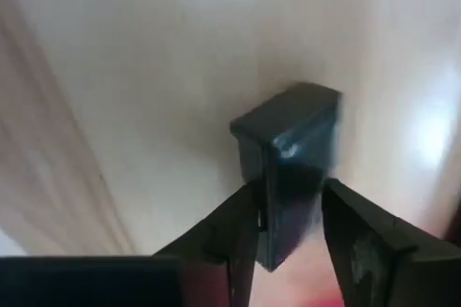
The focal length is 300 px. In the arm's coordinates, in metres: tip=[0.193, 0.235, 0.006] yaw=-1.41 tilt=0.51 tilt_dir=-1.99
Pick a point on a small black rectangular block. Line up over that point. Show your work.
Small black rectangular block: pixel (289, 172)
Spot straight below the gripper: (292, 194)
Error right in the image ≈ -0.006 m
Error up in the image ≈ 0.018 m
Image right, in the arm's axes = (cos(yaw), sin(yaw)) = (cos(-1.41), sin(-1.41)) = (0.160, -0.987)
Image up, in the arm's axes = (-sin(yaw), cos(yaw)) = (0.987, 0.160)
Move = error right × image right + error up × image up = -0.006 × (0.160, -0.987) + 0.018 × (0.987, 0.160) = (0.017, 0.009) m
Goal = tip + move = (0.193, 0.235) + (0.017, 0.009) = (0.210, 0.244) m
Length of the move = √(0.017² + 0.009²) = 0.019 m
Lined up before the move (within 0.02 m)? 0.019 < 0.02, so yes
